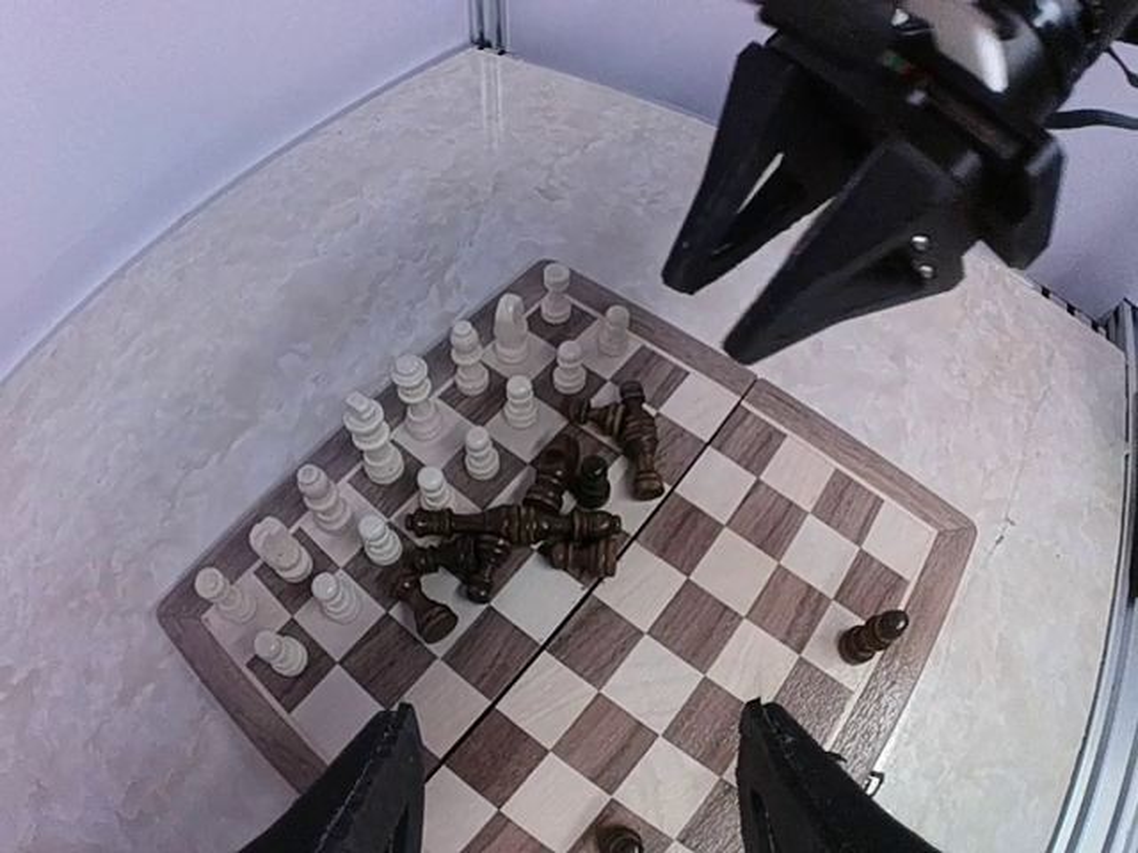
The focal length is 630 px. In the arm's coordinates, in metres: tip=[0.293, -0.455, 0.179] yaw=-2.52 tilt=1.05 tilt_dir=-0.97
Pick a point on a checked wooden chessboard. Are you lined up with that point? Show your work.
Checked wooden chessboard: pixel (578, 706)
Spot straight below the gripper: (566, 776)
Error right in the image ≈ 0.005 m
Error up in the image ≈ 0.028 m
Image right, in the arm's axes = (cos(yaw), sin(yaw)) = (cos(-2.52), sin(-2.52)) = (-0.813, -0.582)
Image up, in the arm's axes = (-sin(yaw), cos(yaw)) = (0.582, -0.813)
Move = error right * image right + error up * image up = 0.005 * (-0.813, -0.582) + 0.028 * (0.582, -0.813) = (0.012, -0.026) m
Goal = tip + move = (0.293, -0.455) + (0.012, -0.026) = (0.305, -0.481) m
Distance to move = sqrt(0.012^2 + (-0.026)^2) = 0.029 m
Lined up (within 0.02 m)? 0.029 >= 0.02, so no
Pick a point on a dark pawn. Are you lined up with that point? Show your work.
Dark pawn: pixel (882, 629)
Spot straight below the gripper: (566, 776)
Error right in the image ≈ 0.120 m
Error up in the image ≈ 0.043 m
Image right, in the arm's axes = (cos(yaw), sin(yaw)) = (cos(-2.52), sin(-2.52)) = (-0.813, -0.582)
Image up, in the arm's axes = (-sin(yaw), cos(yaw)) = (0.582, -0.813)
Move = error right * image right + error up * image up = 0.120 * (-0.813, -0.582) + 0.043 * (0.582, -0.813) = (-0.073, -0.105) m
Goal = tip + move = (0.293, -0.455) + (-0.073, -0.105) = (0.220, -0.560) m
Distance to move = sqrt((-0.073)^2 + (-0.105)^2) = 0.128 m
Lined up (within 0.02 m)? 0.128 >= 0.02, so no
